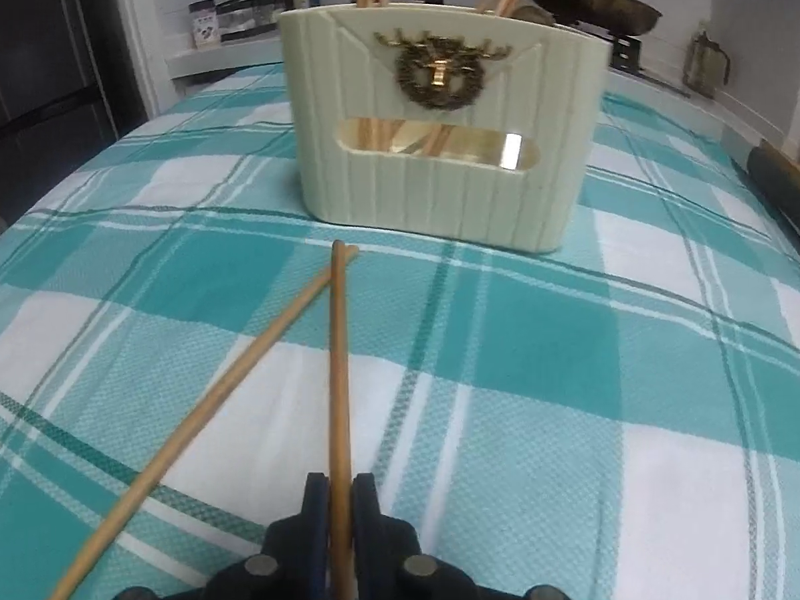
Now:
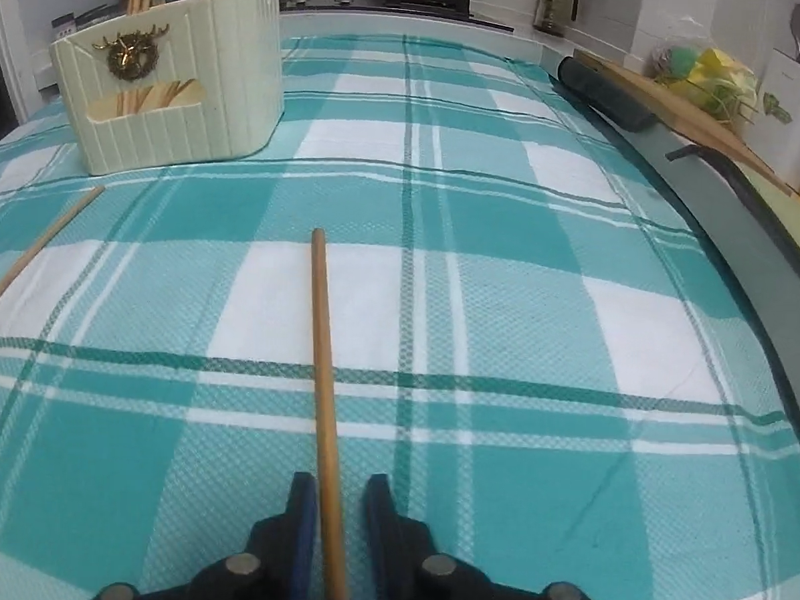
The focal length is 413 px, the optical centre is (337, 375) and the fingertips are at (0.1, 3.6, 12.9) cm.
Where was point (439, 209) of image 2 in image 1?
[751, 385]
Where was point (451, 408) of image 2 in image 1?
out of view
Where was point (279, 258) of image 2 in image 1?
[658, 455]
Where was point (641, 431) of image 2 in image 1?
out of view
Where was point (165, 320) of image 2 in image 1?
[557, 549]
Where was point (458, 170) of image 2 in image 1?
[746, 324]
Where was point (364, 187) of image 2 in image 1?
[693, 345]
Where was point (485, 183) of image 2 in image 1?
[767, 346]
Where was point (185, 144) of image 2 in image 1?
[482, 219]
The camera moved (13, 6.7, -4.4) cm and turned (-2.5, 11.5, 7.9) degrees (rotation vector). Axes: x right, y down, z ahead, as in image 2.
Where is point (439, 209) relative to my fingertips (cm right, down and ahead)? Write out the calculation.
Match in image 1: (751, 385)
Lens distortion: too large to triangulate
Estimated depth ~ 21.9 cm
Right of the camera ~ 5.9 cm
Down from the camera ~ -9.6 cm
From the fingertips = (right, down, depth) - fingertips = (5.9, -9.6, 21.9) - (0.1, 3.6, 12.9) = (5.8, -13.2, 9.0) cm
Between the fingers? no
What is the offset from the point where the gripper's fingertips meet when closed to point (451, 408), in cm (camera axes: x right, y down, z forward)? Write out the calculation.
Match in image 1: out of view, so can't triangulate
Estimated depth ~ 14.7 cm
Right of the camera = (x - centre x) * depth / focal length = (451 - 337) * 14.7 / 413 = 4.1 cm
Down from the camera = (y - centre y) * depth / focal length = (408 - 375) * 14.7 / 413 = 1.2 cm
From the fingertips = (right, down, depth) - fingertips = (4.1, 1.2, 14.7) - (0.1, 3.6, 12.9) = (4.0, -2.4, 1.8) cm
Between the fingers? no
